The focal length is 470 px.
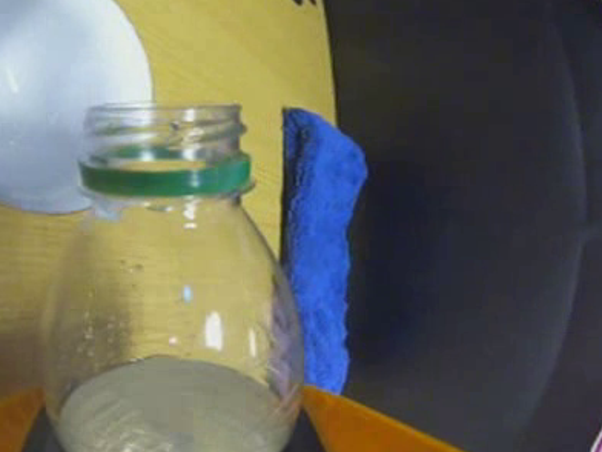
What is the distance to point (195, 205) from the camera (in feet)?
0.310

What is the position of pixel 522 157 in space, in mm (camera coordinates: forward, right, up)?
(427, 237, 78)

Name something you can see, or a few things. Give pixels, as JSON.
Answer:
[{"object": "water bottle", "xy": [169, 339]}, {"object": "teacup", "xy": [23, 80]}]

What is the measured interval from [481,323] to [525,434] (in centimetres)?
15.3

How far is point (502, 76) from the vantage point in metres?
0.436

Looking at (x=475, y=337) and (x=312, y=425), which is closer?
(x=312, y=425)

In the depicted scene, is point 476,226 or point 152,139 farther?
point 476,226

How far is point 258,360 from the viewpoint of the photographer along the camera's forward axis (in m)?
0.103

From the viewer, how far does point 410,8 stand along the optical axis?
0.487 metres

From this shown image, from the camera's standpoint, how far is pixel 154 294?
9.1 cm

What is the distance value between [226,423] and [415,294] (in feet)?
1.318

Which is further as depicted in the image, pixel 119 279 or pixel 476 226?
pixel 476 226

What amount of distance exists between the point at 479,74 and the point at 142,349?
1.580ft

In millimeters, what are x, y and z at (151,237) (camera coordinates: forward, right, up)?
(91, -30, -3)

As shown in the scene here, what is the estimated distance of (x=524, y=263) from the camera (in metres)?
0.420

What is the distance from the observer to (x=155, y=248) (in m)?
0.091

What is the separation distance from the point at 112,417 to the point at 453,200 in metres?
0.430

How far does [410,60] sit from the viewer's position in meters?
0.491
